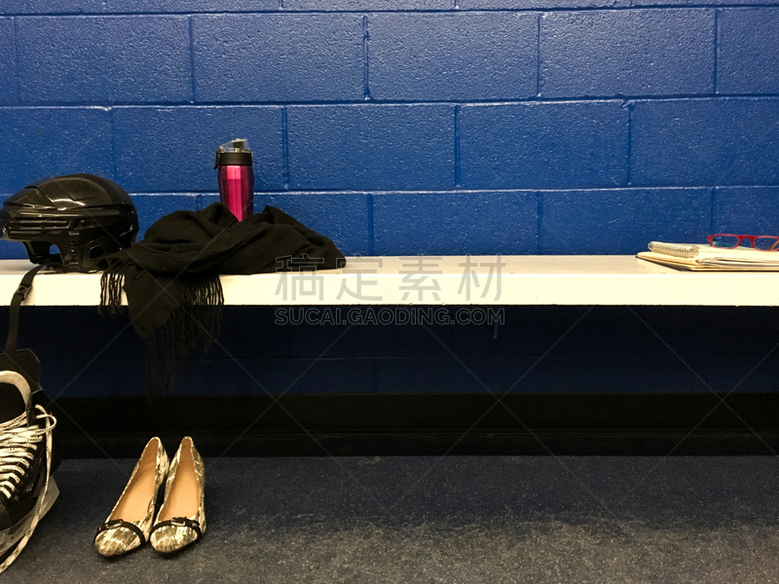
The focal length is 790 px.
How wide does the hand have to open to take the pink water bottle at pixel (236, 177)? Approximately 8 centimetres
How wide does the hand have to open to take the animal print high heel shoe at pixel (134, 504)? Approximately 7 centimetres
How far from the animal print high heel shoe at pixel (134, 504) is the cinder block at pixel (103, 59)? Approximately 101 centimetres
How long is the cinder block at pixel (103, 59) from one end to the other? Approximately 39 centimetres
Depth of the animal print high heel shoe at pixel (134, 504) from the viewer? Approximately 154 centimetres
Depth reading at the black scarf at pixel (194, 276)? Approximately 141 centimetres
